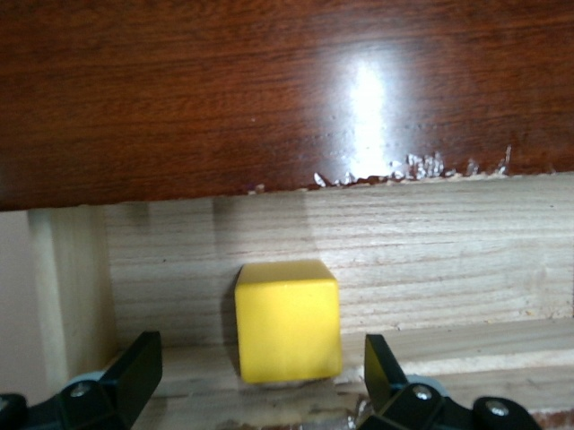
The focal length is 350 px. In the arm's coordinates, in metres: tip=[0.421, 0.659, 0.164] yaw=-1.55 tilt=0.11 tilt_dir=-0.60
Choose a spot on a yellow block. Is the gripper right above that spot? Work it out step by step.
Yellow block: pixel (287, 319)
Where the gripper would land: (266, 338)
Offset right in the picture ≈ 0.011 m
Offset up in the picture ≈ 0.009 m
Picture right, in the arm's axes = (cos(yaw), sin(yaw)) = (cos(-1.55), sin(-1.55)) = (0.021, -1.000)
Picture up, in the arm's axes = (-sin(yaw), cos(yaw)) = (1.000, 0.021)
Move = offset right × picture right + offset up × picture up = 0.011 × (0.021, -1.000) + 0.009 × (1.000, 0.021) = (0.009, -0.011) m
Goal = tip + move = (0.421, 0.659) + (0.009, -0.011) = (0.430, 0.648) m
Distance to move = √(0.009² + (-0.011)²) = 0.014 m
Lined up (within 0.02 m)? 0.014 < 0.02, so yes
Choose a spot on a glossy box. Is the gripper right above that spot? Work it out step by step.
Glossy box: pixel (367, 84)
Where the gripper would land: (266, 338)
Offset right in the picture ≈ 0.038 m
Offset up in the picture ≈ 0.107 m
Picture right, in the arm's axes = (cos(yaw), sin(yaw)) = (cos(-1.55), sin(-1.55)) = (0.021, -1.000)
Picture up, in the arm's axes = (-sin(yaw), cos(yaw)) = (1.000, 0.021)
Move = offset right × picture right + offset up × picture up = 0.038 × (0.021, -1.000) + 0.107 × (1.000, 0.021) = (0.108, -0.036) m
Goal = tip + move = (0.421, 0.659) + (0.108, -0.036) = (0.529, 0.623) m
Distance to move = √(0.108² + (-0.036)²) = 0.114 m
Lined up (within 0.02 m)? 0.114 ≥ 0.02, so no
